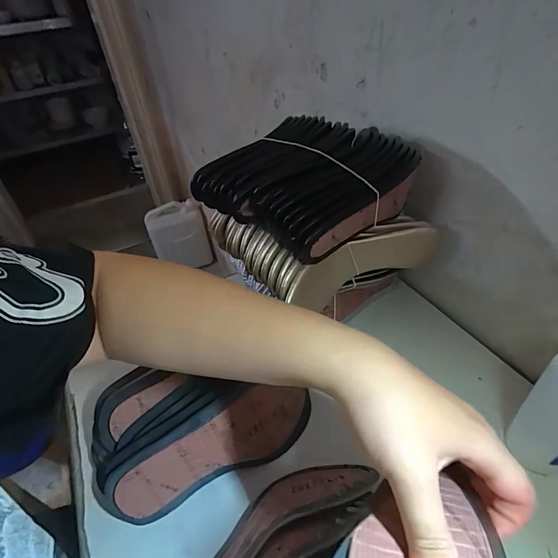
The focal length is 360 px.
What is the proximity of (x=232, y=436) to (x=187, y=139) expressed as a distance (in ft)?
4.17

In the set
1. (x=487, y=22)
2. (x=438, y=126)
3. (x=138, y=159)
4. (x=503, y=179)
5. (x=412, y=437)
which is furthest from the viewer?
(x=138, y=159)

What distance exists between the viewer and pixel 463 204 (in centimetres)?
44.9

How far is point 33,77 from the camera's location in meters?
2.02

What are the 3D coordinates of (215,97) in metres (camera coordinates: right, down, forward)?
(-0.181, -0.515, 1.026)

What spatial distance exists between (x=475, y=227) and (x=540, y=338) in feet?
0.48

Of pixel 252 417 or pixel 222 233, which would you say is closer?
pixel 252 417

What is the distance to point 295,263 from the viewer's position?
398mm

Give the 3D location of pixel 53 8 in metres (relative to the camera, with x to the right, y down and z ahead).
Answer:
(-1.214, -1.455, 1.955)

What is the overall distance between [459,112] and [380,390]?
0.35 m

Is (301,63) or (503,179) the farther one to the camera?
(301,63)

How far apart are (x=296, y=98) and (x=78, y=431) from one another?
0.65 m

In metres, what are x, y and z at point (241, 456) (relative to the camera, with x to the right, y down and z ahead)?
(-0.040, 0.189, 0.387)

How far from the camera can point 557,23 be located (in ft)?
0.89

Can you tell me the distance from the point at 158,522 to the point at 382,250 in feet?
1.26

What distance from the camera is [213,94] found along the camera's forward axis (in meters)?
1.03

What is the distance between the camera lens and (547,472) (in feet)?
1.20

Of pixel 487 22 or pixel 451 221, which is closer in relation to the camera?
pixel 487 22

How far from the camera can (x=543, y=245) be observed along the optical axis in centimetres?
37.8

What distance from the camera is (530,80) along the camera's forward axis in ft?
1.03

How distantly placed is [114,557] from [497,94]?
57.7 cm

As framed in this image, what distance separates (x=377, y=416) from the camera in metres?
0.19

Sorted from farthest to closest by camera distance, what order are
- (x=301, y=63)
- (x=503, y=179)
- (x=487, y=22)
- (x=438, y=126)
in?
(x=301, y=63), (x=438, y=126), (x=503, y=179), (x=487, y=22)
